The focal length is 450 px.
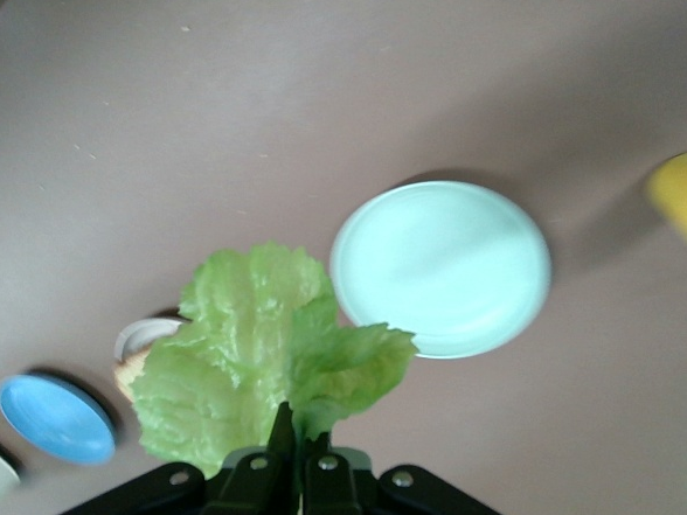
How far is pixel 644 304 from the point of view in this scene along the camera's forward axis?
0.430m

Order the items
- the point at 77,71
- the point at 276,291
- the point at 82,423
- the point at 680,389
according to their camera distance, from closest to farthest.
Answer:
the point at 276,291, the point at 77,71, the point at 680,389, the point at 82,423

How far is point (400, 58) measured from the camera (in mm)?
368

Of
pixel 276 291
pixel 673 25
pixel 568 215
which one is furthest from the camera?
pixel 568 215

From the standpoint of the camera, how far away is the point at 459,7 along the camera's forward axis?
342 millimetres

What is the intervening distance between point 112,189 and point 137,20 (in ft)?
0.595

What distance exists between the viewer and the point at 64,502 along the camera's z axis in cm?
91.9

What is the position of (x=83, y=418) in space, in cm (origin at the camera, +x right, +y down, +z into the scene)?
(-42.3, 26.3, 71.8)

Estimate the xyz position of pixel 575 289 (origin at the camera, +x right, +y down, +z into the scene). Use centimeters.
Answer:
(22.4, 3.1, 43.7)

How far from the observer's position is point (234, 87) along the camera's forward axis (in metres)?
0.408

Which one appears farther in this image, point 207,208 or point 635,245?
point 207,208

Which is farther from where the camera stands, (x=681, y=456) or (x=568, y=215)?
(x=681, y=456)

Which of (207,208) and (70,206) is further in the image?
(70,206)

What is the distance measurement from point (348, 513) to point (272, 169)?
0.383m

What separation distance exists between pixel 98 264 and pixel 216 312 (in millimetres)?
460

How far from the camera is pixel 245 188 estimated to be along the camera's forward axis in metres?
0.459

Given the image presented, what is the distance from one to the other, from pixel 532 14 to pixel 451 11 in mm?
58

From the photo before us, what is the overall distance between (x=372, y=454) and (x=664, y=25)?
0.567 m

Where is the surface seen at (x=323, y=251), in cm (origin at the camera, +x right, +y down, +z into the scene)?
(-2.2, -0.6, 47.7)

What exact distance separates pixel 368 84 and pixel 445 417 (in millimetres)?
403

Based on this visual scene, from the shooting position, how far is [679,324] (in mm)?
432

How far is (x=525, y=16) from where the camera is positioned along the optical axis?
0.336 metres

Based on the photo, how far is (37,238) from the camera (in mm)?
556
